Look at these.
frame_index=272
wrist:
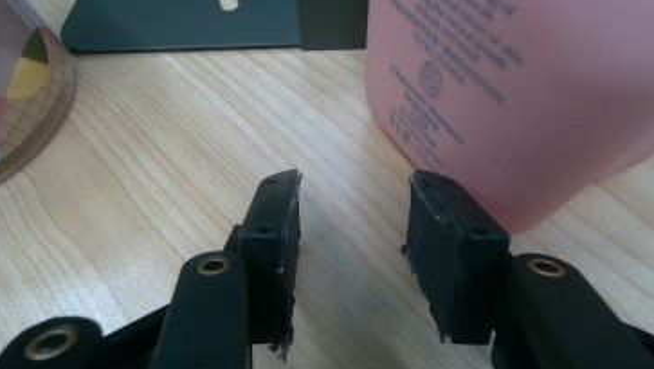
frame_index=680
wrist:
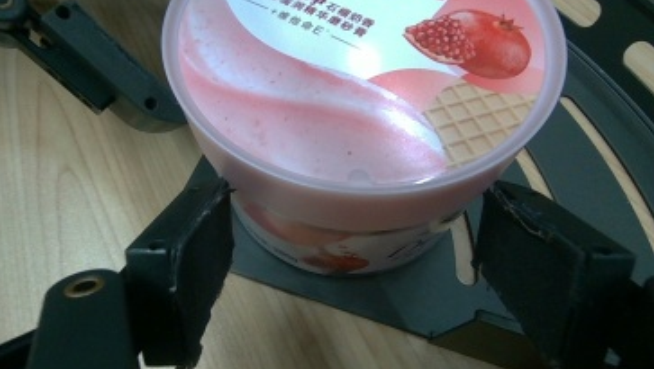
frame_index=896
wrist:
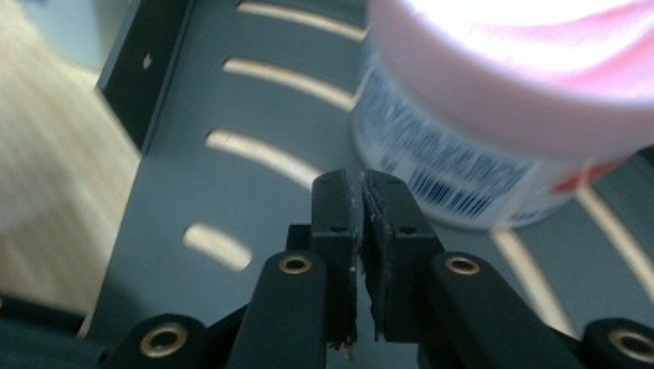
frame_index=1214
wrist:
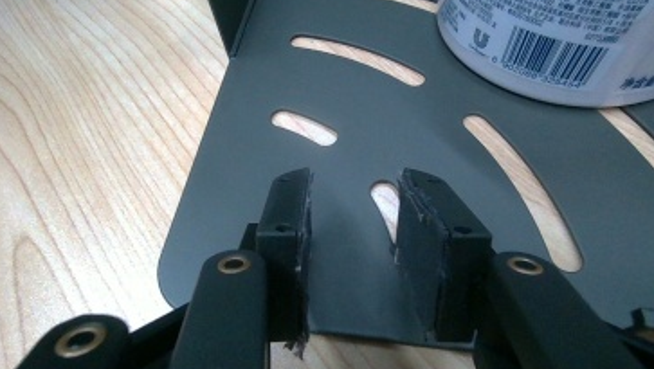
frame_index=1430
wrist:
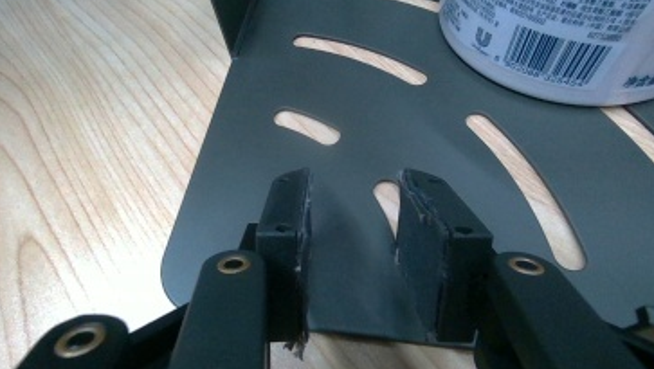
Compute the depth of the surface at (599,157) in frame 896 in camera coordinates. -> 0.099 m
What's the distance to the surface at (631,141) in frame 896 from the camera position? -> 0.093 m
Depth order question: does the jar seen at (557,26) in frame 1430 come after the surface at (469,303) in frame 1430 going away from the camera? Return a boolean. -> true
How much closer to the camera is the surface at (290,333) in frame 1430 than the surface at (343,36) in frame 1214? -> 0.086 m
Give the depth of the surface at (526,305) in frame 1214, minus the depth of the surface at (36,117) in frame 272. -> -0.068 m
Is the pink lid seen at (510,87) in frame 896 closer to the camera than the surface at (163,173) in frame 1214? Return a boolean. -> true
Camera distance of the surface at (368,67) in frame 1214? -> 0.149 m
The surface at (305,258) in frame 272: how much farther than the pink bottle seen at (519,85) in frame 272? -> 0.045 m
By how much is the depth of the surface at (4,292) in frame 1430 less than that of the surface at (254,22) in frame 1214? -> 0.056 m
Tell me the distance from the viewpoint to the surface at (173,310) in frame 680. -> 0.064 m
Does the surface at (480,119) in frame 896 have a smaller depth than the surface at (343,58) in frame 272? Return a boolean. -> true
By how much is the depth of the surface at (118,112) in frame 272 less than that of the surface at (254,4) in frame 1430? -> 0.034 m
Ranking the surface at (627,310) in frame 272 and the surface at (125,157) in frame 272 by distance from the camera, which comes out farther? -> the surface at (125,157) in frame 272
